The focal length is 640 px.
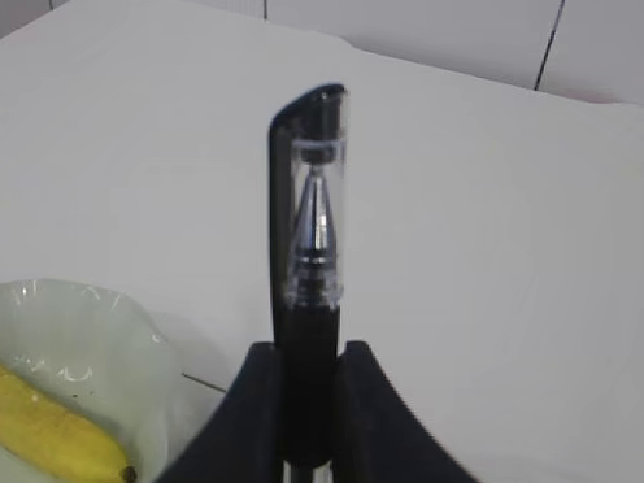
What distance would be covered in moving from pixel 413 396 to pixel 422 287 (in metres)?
0.116

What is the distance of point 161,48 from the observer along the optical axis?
34.65 inches

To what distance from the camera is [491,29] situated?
0.838 m

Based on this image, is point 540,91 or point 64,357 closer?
point 64,357

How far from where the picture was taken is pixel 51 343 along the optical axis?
1.568 feet

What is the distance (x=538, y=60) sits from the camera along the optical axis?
84.0 cm

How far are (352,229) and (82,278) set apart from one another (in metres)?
0.254

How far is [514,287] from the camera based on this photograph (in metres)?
0.579

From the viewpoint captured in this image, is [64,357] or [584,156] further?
[584,156]

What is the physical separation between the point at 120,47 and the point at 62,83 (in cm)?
11.6

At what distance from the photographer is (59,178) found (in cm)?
65.8

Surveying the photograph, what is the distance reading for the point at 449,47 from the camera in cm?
87.5

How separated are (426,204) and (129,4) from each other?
611 millimetres

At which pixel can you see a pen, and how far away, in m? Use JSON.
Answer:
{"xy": [309, 266], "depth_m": 0.106}

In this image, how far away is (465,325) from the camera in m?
0.543

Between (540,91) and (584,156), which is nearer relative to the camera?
(584,156)

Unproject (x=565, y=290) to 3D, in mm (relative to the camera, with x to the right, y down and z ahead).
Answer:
(218, 43, 579)

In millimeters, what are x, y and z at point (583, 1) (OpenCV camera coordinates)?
(315, -289, 774)
